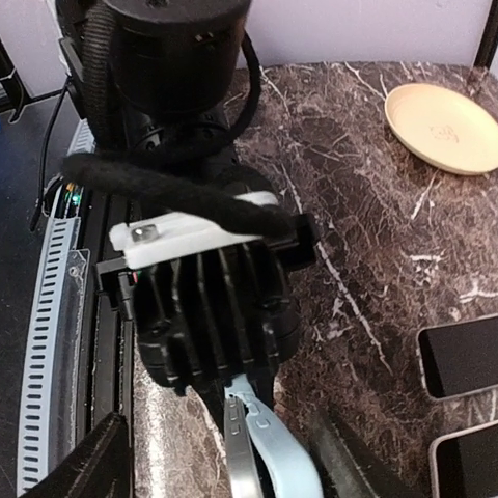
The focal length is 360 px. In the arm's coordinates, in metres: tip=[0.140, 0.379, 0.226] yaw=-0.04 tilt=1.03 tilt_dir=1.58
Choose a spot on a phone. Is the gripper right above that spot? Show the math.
Phone: pixel (491, 352)
Spot straight below the gripper: (222, 432)
Error right in the picture: about 0.249 m
Error up in the picture: about 0.056 m
Picture right, in the arm's axes = (cos(yaw), sin(yaw)) = (cos(-0.04), sin(-0.04)) = (0.999, -0.040)
Picture up, in the arm's axes = (-sin(yaw), cos(yaw)) = (0.040, 0.999)
Move = error right * picture right + error up * picture up = 0.249 * (0.999, -0.040) + 0.056 * (0.040, 0.999) = (0.251, 0.046) m
New position = tip + move = (0.140, 0.379) + (0.251, 0.046) = (0.391, 0.425) m
Distance to move = sqrt(0.251^2 + 0.046^2) = 0.255 m
Lined up (within 0.02 m)? 0.255 >= 0.02, so no
